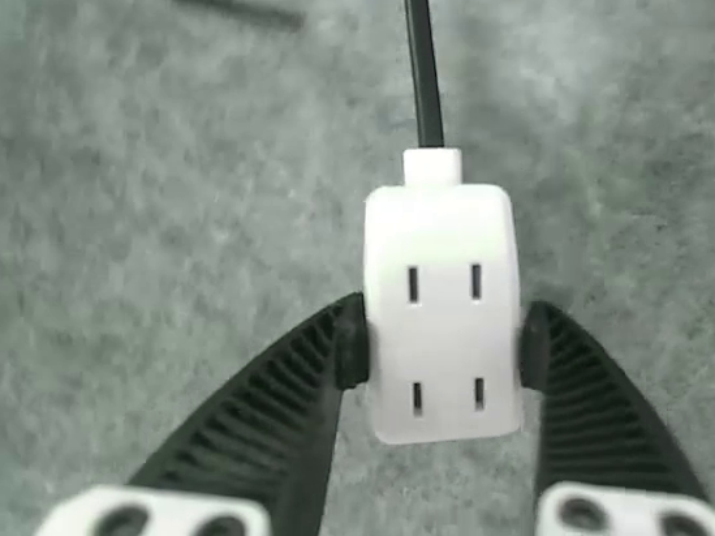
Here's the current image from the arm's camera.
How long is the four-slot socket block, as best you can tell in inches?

2.3 inches

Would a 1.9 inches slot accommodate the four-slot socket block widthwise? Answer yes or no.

yes

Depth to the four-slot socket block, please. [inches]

4.7 inches

